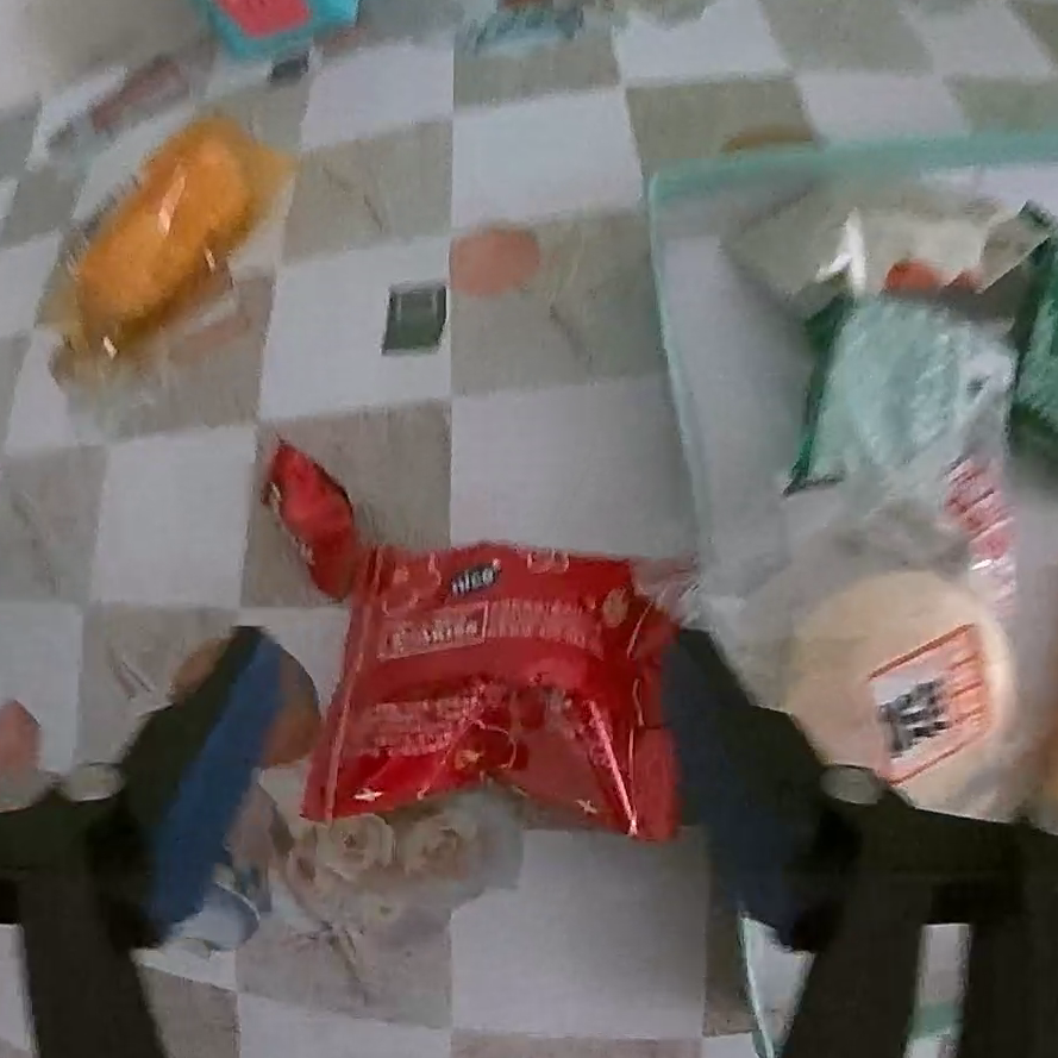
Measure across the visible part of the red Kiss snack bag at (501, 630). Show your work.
True span ≈ 5.5 cm
Edge pixels: (493, 782), (507, 544)
Span in pixels = √((507 − 493)² + (782 − 544)²) = 238 px
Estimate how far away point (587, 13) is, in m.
0.27
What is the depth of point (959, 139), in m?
0.17
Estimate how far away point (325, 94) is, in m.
0.29
